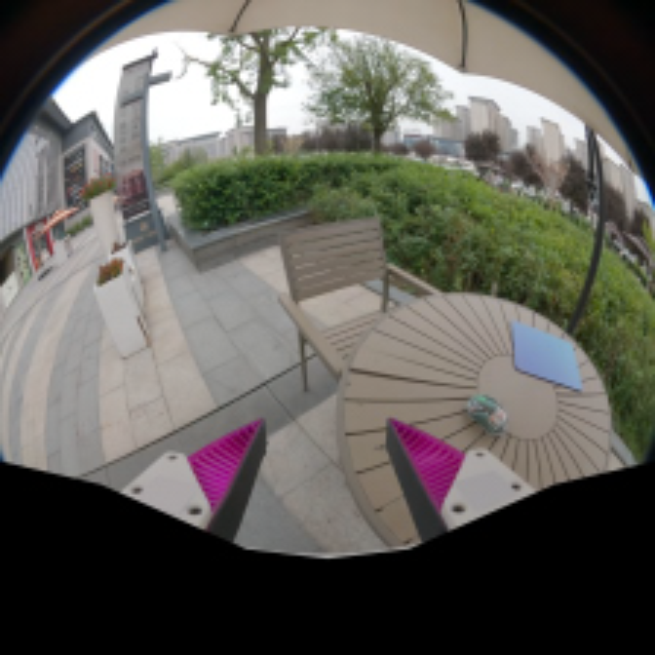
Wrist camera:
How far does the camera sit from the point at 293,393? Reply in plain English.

Looks like 145 cm.

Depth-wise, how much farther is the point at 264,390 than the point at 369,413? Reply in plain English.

Roughly 102 cm farther from the camera.

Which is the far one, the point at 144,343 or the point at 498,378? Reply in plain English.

Probably the point at 144,343.

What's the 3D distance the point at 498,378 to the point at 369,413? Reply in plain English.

approx 31 cm

